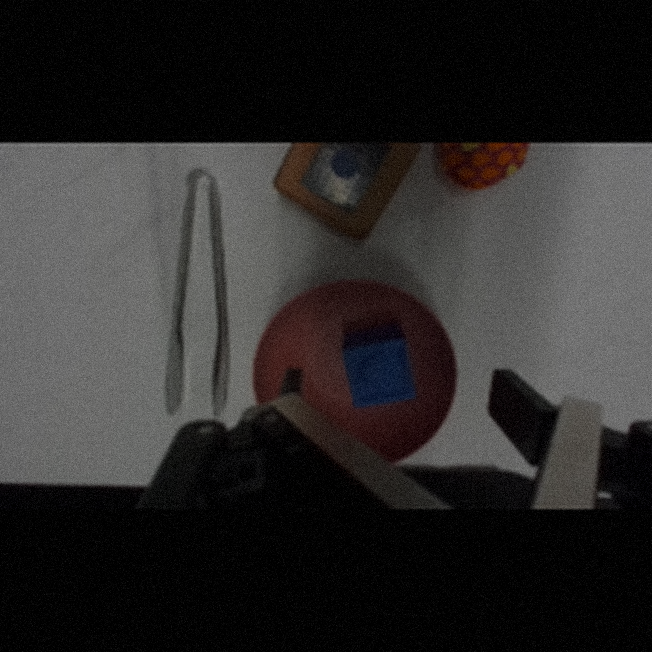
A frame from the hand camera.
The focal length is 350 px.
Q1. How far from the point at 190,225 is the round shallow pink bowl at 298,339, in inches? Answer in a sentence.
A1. The distance of the round shallow pink bowl at 298,339 from the point at 190,225 is about 5.7 inches.

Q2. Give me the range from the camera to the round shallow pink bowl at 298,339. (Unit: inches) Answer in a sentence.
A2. As far as I can tell, the round shallow pink bowl at 298,339 is 13.3 inches from the camera.

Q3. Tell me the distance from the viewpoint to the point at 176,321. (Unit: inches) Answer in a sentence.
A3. From the viewpoint of this photo, the point at 176,321 is 13.6 inches away.

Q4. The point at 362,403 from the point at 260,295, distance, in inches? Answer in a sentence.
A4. The actual distance between the point at 362,403 and the point at 260,295 is close to 5.6 inches.

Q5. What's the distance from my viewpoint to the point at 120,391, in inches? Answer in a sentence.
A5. From where the picture was taken, the point at 120,391 is about 14.6 inches away.

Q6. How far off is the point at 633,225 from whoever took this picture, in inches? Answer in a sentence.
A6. The point at 633,225 sits 12.6 inches from the camera.

